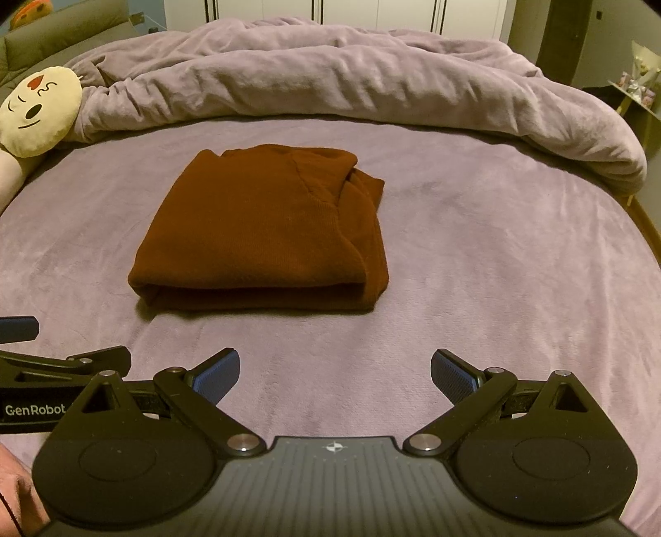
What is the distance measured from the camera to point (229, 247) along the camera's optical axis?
248mm

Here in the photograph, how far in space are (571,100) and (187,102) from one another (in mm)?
798

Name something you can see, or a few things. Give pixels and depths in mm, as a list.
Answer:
- bunched purple duvet [351, 74]: 470 mm

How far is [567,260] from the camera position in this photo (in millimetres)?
319

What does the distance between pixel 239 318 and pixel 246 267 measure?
51 millimetres

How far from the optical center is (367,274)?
0.831 feet

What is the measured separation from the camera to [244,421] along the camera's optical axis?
8.17 inches

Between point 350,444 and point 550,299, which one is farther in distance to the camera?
point 550,299

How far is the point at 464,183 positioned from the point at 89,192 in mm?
628

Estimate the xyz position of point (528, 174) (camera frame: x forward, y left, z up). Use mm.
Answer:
(438, -338, 182)

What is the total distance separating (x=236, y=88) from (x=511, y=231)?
0.54 meters

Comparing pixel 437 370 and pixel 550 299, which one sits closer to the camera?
pixel 437 370

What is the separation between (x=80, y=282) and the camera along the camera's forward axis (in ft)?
0.93

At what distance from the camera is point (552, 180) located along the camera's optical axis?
43.5cm

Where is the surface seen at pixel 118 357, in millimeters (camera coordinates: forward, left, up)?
(105, 93, -34)

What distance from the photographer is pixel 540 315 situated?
0.26 meters

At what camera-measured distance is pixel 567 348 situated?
241 millimetres
